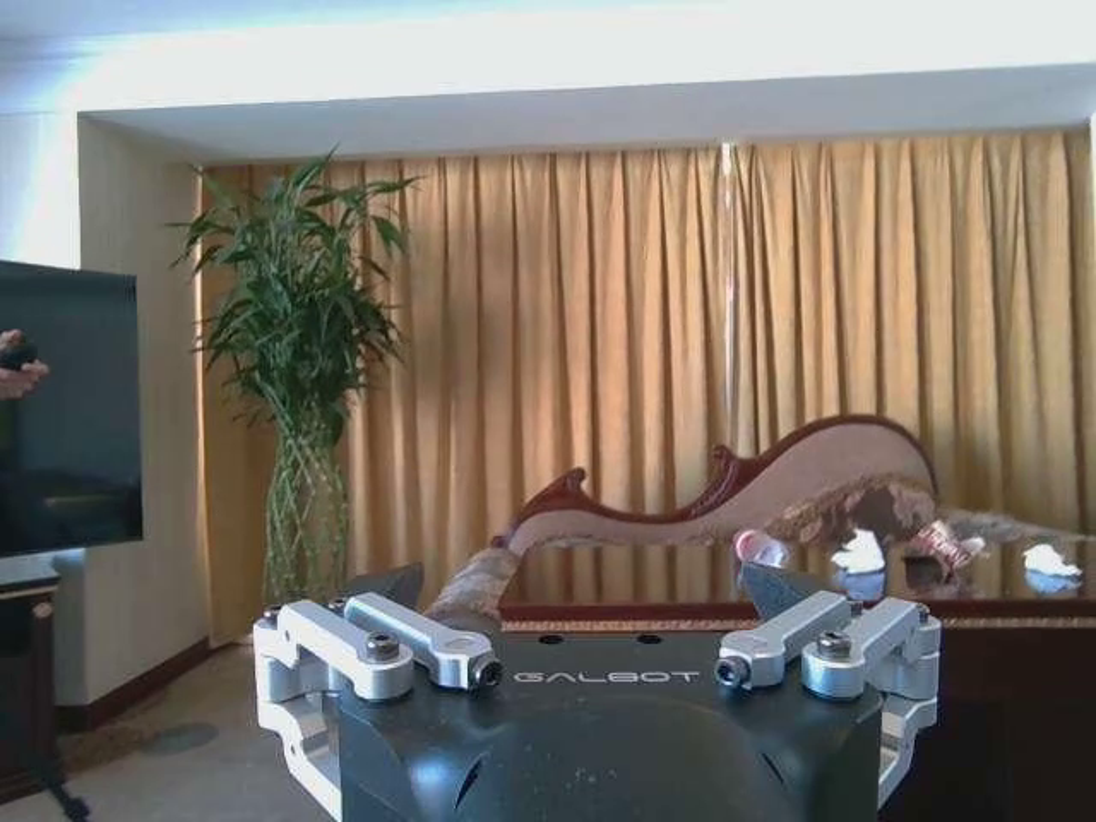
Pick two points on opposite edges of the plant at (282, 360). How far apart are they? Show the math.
Physical size ≈ 156.0 cm
Edge pixels: (265, 597), (297, 169)
Apparent size = √((297 − 265)² + (597 − 169)²) = 429 px
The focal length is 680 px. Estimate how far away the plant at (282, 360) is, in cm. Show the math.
Distance from the camera = focal length × physical size / apparent size = 680 × 156.0 / 429 = 247.3 cm
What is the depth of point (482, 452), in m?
3.216
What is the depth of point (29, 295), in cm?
215.7
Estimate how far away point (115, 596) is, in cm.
262.7
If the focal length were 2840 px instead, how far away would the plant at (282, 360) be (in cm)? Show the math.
Distance from the camera = focal length × physical size / apparent size = 2840 × 156.0 / 429 = 1032.7 cm
